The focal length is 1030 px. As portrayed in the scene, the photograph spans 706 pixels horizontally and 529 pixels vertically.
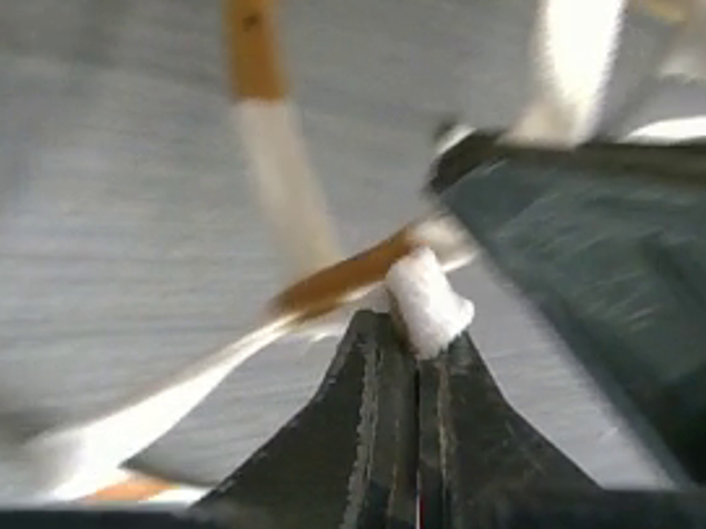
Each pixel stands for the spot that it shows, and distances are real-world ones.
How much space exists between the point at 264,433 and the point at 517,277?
16.2cm

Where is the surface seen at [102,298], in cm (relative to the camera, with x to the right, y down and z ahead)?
(-5.9, 0.8, 24.9)

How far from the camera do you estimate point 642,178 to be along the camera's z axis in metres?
0.160

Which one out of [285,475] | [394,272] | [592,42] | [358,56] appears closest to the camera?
[285,475]

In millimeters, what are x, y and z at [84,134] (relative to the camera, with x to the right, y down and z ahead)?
(-58, -29, 228)

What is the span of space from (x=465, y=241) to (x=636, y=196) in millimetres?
29

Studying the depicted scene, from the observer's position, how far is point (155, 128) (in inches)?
9.54

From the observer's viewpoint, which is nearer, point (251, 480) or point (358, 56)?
point (251, 480)

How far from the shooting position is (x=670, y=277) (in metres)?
0.168

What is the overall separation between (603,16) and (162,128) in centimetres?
12.2

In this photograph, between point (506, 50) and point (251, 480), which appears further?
point (506, 50)

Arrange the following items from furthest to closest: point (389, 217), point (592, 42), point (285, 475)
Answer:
point (389, 217)
point (592, 42)
point (285, 475)

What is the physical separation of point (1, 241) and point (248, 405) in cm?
10.4

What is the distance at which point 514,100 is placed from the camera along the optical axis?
14.07 inches

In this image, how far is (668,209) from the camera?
0.160 m

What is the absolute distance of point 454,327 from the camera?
0.129 meters

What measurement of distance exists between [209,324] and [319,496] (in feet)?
0.664

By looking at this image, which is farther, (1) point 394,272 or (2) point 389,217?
(2) point 389,217

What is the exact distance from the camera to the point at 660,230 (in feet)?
0.535

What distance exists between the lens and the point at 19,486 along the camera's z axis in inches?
9.88

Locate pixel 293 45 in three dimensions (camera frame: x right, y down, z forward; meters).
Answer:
(-0.015, -0.057, 0.265)

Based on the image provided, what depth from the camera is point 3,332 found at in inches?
9.11
